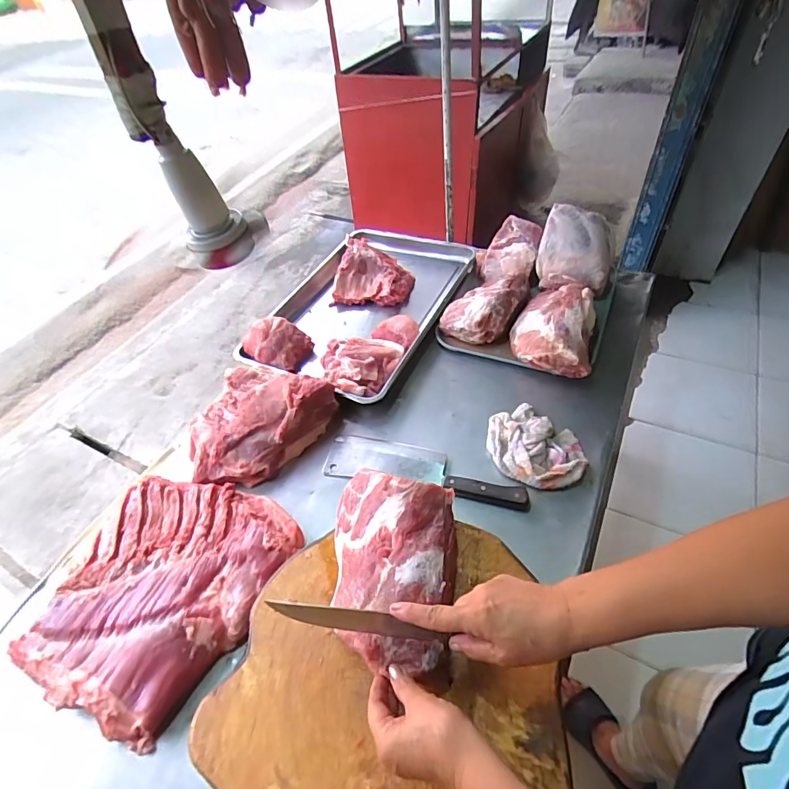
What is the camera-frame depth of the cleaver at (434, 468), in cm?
77.3
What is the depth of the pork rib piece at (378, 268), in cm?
113.2
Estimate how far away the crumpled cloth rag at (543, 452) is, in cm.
76.9
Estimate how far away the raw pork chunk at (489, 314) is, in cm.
99.5
